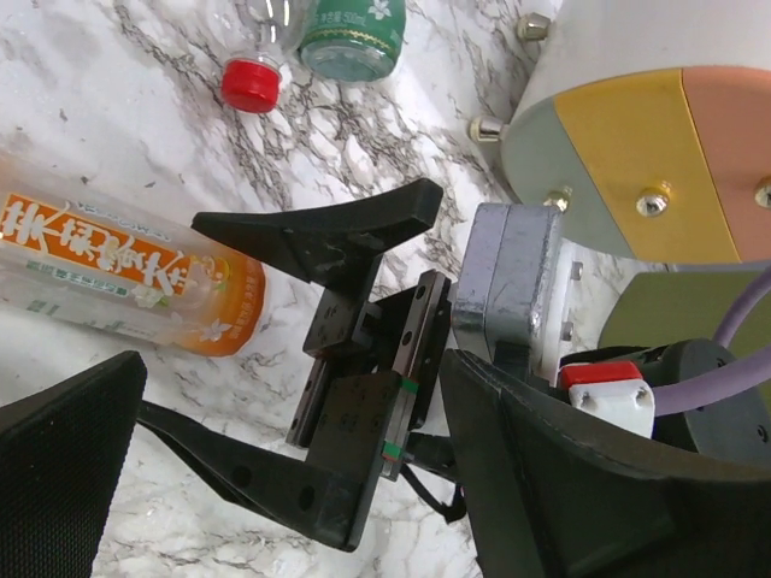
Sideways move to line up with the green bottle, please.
Should be 2.9 cm right.
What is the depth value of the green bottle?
That's 31.4 cm.
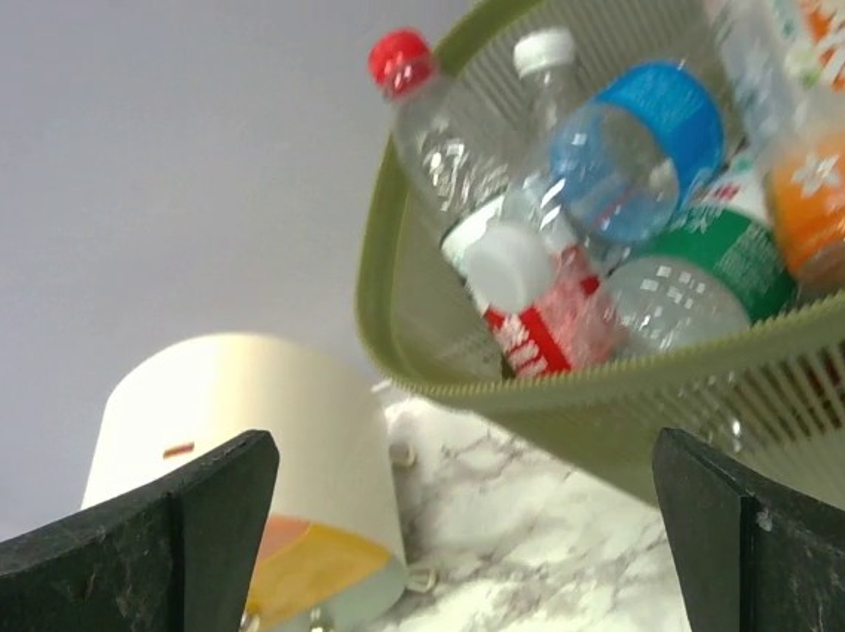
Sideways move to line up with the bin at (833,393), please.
Should be 12.3 cm right.
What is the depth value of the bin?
That's 21.6 cm.
